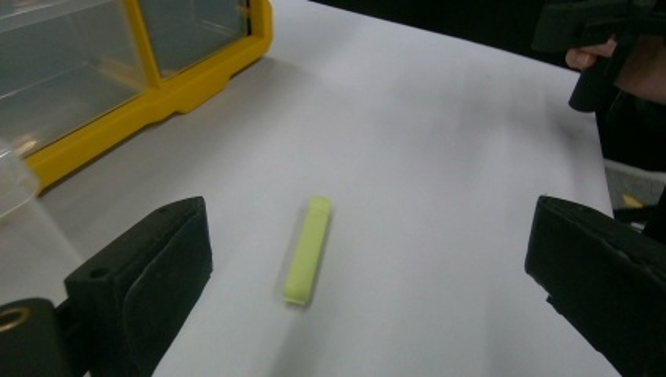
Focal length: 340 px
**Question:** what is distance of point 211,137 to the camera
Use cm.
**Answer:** 25.8

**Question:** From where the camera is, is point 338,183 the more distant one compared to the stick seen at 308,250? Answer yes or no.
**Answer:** Yes.

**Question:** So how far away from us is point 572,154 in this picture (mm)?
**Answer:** 289

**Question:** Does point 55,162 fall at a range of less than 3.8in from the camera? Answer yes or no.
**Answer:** No.

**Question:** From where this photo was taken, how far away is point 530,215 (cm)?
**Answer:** 23.6

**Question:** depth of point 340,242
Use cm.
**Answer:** 20.5

